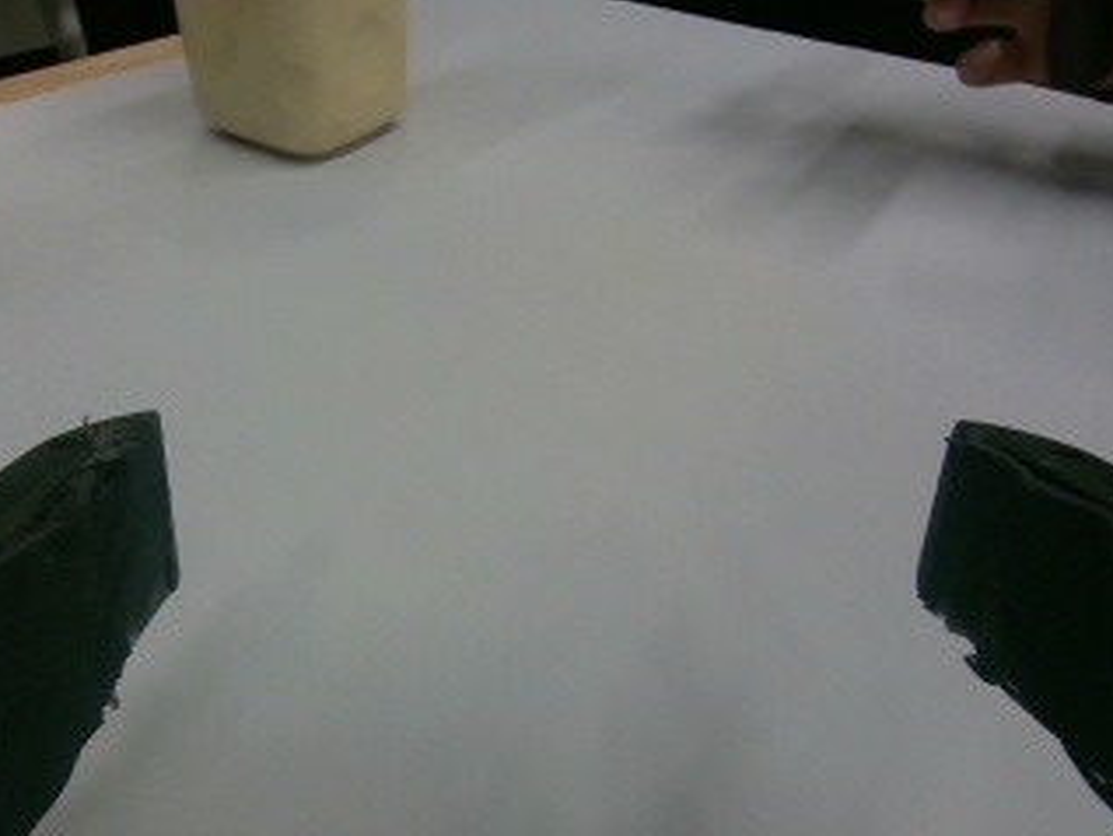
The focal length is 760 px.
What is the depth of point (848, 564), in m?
0.19
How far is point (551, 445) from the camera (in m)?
0.22
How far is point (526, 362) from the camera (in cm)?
24.4
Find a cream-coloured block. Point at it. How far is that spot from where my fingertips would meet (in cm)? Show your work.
Where the fingertips would meet: pixel (541, 467), depth: about 11.4 cm
Cream-coloured block: pixel (299, 57), depth: about 31.3 cm
Ahead = object depth - fingertip depth = 31.3 - 11.4 = 19.9 cm
Right of the fingertips: about -8.3 cm
Down from the fingertips: about -15.6 cm
Total distance = sqrt(ahead^2 + right^2 + down^2) = sqrt(19.9^2 + (-8.3)^2 + (-15.6)^2) = 26.6 cm
